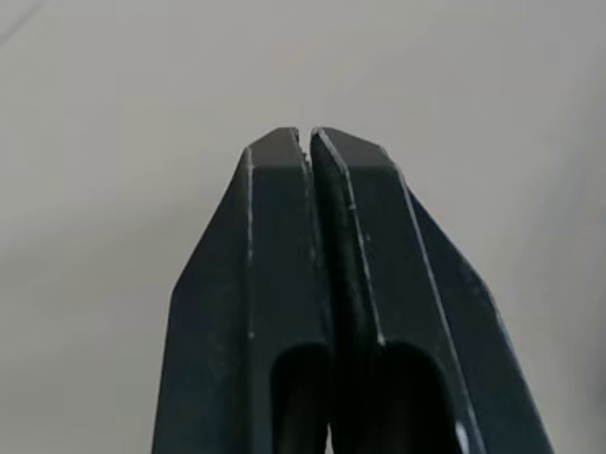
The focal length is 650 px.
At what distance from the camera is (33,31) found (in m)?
0.21

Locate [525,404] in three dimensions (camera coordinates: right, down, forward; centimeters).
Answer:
(2.0, 1.6, 6.0)

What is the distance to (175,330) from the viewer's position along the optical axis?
0.06m

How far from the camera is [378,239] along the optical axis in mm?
66

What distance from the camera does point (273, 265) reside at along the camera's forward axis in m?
0.06

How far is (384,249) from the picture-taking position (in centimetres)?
6.5

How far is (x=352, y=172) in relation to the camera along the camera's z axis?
72 millimetres

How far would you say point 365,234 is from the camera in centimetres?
6.6

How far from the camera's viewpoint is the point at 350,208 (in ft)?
0.23

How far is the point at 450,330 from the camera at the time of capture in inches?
2.40
